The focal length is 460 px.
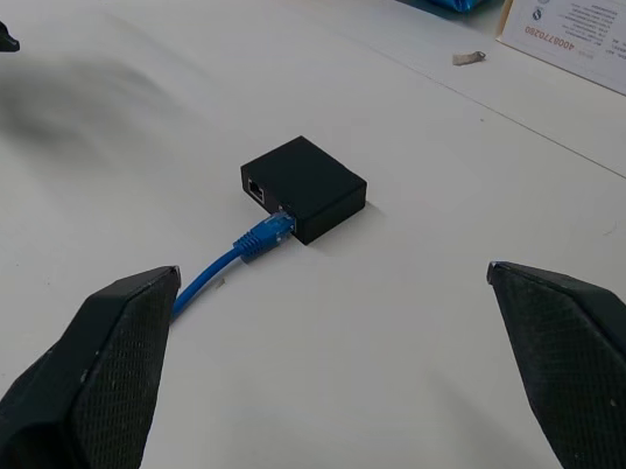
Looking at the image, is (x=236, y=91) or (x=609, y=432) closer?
(x=609, y=432)

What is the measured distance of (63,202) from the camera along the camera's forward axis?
24.9 centimetres

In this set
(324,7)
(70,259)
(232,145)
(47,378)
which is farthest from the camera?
(324,7)

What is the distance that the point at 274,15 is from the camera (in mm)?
415

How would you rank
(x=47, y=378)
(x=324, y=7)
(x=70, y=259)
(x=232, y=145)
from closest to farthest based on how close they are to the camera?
(x=47, y=378)
(x=70, y=259)
(x=232, y=145)
(x=324, y=7)

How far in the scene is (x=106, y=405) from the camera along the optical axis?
63mm

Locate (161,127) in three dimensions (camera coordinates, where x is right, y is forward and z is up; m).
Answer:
(-0.100, 0.299, 0.070)

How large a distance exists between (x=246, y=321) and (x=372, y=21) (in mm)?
319

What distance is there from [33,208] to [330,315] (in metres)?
0.174

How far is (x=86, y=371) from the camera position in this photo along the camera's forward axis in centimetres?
6.0

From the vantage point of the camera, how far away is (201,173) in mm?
270

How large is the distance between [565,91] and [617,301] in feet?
1.059

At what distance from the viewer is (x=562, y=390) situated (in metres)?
0.078

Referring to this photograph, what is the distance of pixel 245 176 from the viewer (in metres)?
0.254

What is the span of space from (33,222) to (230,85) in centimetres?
16.7

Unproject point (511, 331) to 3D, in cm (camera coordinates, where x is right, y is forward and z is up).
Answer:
(4.1, 9.7, -2.0)

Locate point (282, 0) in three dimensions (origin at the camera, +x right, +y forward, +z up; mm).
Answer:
(-29, 438, 224)

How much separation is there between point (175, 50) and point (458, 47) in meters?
0.232

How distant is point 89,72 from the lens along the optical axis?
339 millimetres

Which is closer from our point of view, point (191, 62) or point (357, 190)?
point (357, 190)

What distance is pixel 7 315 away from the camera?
200mm

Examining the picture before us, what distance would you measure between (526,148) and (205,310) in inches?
8.85
